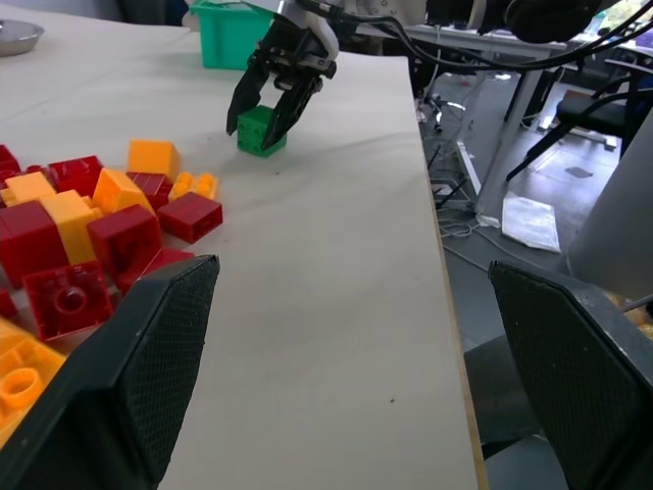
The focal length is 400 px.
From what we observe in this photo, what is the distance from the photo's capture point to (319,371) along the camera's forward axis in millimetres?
193

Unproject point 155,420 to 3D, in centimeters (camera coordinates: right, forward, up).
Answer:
(-2.8, 6.6, -2.9)

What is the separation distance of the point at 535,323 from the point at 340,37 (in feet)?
1.13

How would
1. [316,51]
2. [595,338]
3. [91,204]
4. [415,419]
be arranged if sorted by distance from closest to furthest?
[595,338]
[415,419]
[91,204]
[316,51]

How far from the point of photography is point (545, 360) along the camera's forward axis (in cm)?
7.8

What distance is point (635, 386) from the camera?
58 millimetres

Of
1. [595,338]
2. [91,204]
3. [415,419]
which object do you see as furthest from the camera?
[91,204]

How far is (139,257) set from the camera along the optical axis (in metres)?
0.22

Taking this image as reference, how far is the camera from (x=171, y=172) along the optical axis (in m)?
0.30

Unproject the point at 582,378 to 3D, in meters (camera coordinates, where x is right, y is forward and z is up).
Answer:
(0.043, 0.067, -0.022)

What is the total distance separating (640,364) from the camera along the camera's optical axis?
59 millimetres

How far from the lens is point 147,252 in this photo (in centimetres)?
22.3

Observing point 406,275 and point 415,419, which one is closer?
point 415,419

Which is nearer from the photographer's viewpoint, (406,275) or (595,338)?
(595,338)

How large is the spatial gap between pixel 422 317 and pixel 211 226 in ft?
0.48

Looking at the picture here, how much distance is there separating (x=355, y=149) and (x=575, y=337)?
0.35 m

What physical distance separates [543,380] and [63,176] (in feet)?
0.95

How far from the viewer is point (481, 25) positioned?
0.33 meters

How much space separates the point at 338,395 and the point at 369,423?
0.02 m

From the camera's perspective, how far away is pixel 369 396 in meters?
0.19

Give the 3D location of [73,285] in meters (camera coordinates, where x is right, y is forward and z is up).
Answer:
(-0.120, 0.190, -0.018)

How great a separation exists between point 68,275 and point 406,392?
0.556 ft

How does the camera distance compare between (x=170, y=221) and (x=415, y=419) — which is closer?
(x=415, y=419)
